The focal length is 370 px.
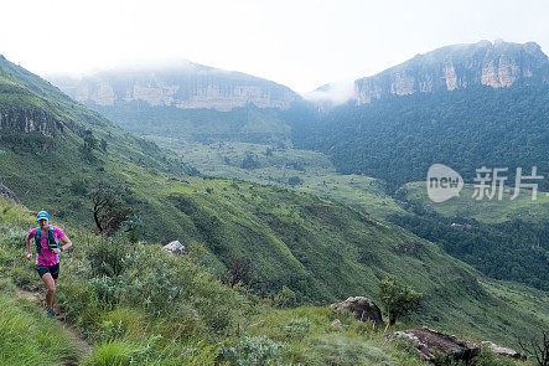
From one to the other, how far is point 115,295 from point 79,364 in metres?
2.38

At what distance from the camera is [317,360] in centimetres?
856

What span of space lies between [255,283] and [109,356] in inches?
1962

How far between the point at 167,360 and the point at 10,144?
276 ft

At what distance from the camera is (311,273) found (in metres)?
72.2

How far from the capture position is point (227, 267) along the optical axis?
59.2 metres

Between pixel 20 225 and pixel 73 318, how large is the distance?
830 cm

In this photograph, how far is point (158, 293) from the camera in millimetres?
6923

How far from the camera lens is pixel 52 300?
566cm

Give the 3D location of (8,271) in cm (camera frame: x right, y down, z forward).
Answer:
(-542, 180, 658)

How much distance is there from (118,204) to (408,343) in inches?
1052

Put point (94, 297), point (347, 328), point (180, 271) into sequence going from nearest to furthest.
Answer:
point (94, 297), point (180, 271), point (347, 328)

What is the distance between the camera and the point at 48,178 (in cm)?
6616

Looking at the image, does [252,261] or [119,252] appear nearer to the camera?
[119,252]

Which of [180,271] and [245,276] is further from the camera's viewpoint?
[245,276]

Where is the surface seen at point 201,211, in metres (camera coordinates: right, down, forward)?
(-15.51, 5.89, 72.80)

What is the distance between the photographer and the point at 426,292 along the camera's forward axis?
83549mm

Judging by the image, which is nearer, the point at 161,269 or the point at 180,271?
the point at 161,269

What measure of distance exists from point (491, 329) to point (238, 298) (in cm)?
8373

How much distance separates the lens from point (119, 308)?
5.73 m

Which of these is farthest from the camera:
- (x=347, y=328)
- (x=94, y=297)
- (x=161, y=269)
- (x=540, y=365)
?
(x=540, y=365)

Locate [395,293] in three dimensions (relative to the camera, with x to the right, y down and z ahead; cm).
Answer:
(665, 649, 2338)

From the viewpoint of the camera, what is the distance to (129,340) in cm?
463
